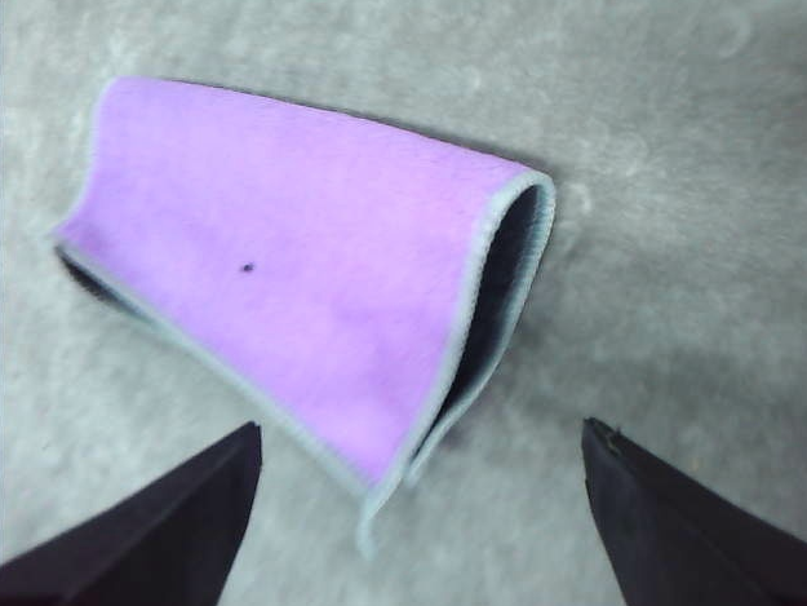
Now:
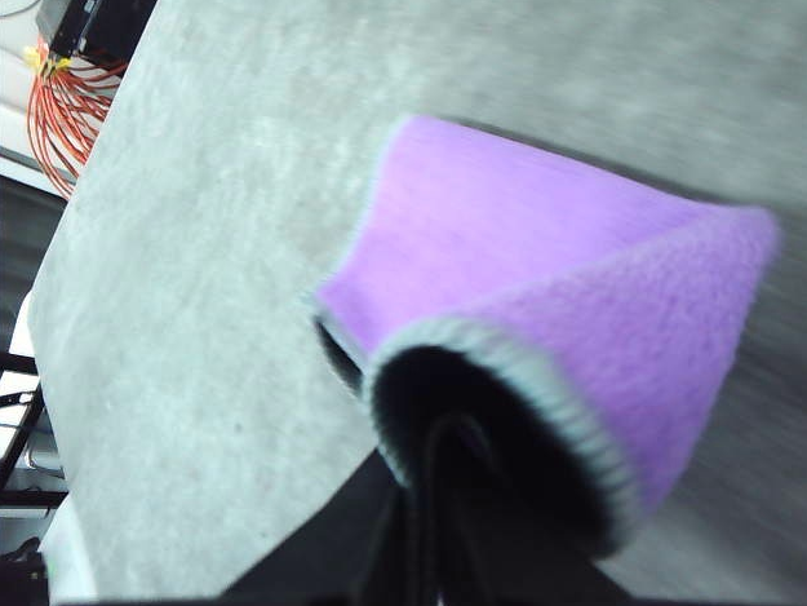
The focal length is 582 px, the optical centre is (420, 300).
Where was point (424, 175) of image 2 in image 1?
[130, 119]
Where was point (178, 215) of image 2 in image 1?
out of view
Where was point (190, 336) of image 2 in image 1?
out of view
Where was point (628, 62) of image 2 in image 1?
[264, 22]
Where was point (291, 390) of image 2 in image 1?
[56, 326]
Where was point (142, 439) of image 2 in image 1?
out of view
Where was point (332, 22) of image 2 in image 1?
[62, 19]
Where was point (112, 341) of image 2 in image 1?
out of view
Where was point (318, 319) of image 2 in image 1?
[60, 248]
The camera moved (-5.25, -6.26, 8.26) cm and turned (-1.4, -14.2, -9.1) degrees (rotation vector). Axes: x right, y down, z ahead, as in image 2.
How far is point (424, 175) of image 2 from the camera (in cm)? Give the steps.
In image 1: (130, 119)
Lens distortion: small
Without the rotation = (130, 119) rotated by (1.4, 14.2, 9.1) degrees = (321, 89)
Parallax in x = 321 − 424 = -103 px
Pixels from centre = 321 − 420 = -99 px
Depth = (focal length × move right − pixels from centre × move ahead) ÷ parallax = (582 × (-5.25) − (-99) × 8.26) ÷ (-103) = (-3055.5 − (-817.74)) ÷ (-103) = -2237.76 ÷ (-103) = 21.7 cm
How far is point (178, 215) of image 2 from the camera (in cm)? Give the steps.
In image 1: out of view, so can't triangulate
Depth ≈ 42.9 cm
